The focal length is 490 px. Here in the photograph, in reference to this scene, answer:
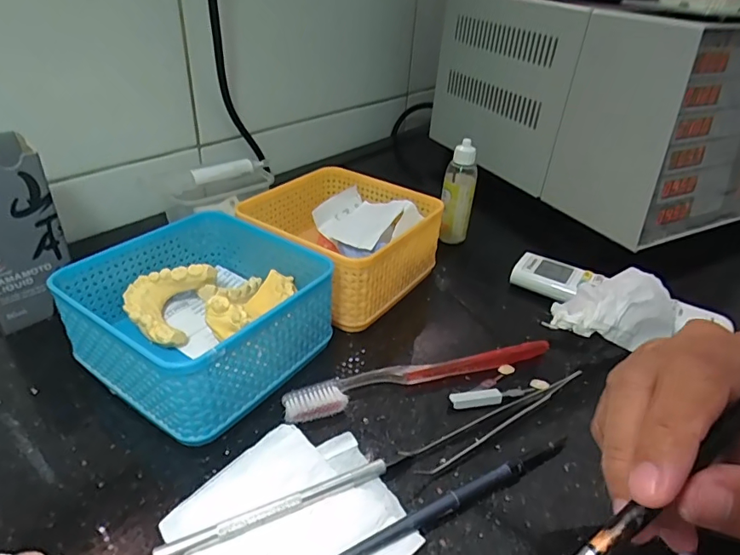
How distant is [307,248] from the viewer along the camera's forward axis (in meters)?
0.335

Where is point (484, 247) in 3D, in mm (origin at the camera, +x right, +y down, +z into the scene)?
(152, -40, 644)

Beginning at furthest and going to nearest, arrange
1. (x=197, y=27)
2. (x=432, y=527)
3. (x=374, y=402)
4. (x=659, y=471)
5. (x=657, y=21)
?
1. (x=197, y=27)
2. (x=657, y=21)
3. (x=374, y=402)
4. (x=432, y=527)
5. (x=659, y=471)

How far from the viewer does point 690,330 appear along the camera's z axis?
190 millimetres

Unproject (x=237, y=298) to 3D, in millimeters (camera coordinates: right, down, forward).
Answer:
(-97, 15, 355)

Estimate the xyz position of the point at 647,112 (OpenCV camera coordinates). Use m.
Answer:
(0.298, -0.177, 0.523)

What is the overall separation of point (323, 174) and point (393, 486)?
291mm

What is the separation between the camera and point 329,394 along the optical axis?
0.294m

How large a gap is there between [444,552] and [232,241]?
254 mm

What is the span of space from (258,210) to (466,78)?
361mm

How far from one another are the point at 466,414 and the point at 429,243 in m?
0.157

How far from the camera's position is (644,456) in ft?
0.484

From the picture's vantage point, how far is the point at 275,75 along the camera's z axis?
1100mm

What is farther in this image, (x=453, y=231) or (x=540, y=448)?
(x=453, y=231)

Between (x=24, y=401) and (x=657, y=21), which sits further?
(x=657, y=21)

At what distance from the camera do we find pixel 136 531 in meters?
0.232

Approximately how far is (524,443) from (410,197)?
0.721ft

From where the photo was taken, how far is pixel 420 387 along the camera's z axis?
0.320 m

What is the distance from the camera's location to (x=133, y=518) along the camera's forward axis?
23.7 cm

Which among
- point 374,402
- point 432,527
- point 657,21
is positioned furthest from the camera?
point 657,21

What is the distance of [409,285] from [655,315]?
0.190 metres

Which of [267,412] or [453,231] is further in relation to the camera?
[453,231]

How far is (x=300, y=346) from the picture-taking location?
1.030 ft
